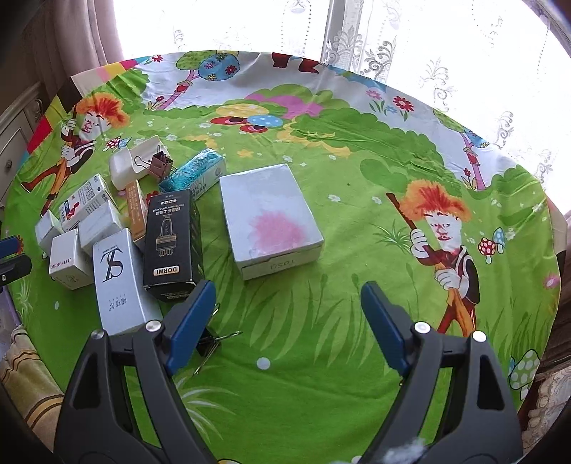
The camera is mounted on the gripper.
Give me the width of the pink stain @ column 274, row 234, please. No need to be exact.
Answer: 4 cm
depth of the black carton
No need to be exact.
Answer: 13 cm
